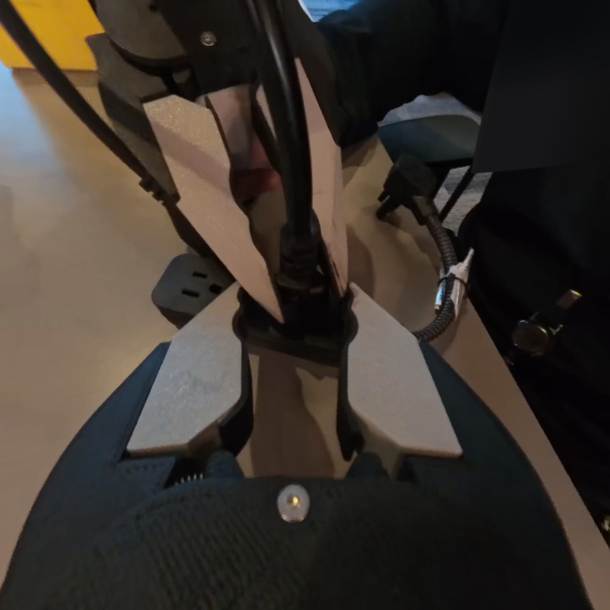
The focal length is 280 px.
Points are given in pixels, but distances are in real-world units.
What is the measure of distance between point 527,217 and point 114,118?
0.318 meters

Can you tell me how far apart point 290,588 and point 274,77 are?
3.84 inches

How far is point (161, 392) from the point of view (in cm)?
7.4

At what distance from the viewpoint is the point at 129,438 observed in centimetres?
6.2

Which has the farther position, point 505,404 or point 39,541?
point 505,404

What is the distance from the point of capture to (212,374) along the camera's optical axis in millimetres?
79

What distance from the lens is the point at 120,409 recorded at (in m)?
0.069

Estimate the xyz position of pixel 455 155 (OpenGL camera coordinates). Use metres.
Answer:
(0.199, 0.199, -0.381)

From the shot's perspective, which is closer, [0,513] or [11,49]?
[0,513]

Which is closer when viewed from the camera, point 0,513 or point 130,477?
point 130,477

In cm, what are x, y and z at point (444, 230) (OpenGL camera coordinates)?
(9.1, 4.9, -18.7)

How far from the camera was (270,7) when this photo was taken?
5.8 cm

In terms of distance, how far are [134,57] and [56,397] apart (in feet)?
0.548

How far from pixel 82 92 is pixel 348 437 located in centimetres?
39.7

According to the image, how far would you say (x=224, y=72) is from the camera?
4.75 inches

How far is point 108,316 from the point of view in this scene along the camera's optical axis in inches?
6.72

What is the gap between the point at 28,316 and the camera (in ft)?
0.542

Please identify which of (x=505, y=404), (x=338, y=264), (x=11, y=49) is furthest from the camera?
(x=11, y=49)

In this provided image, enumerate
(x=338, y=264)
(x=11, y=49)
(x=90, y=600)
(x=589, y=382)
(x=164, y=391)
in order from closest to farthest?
(x=90, y=600)
(x=164, y=391)
(x=338, y=264)
(x=589, y=382)
(x=11, y=49)

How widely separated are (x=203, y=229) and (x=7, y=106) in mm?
319

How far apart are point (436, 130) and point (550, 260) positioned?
0.837 ft

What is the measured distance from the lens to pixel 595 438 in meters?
0.266

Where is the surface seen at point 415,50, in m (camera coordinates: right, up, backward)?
(0.097, 0.226, -0.254)
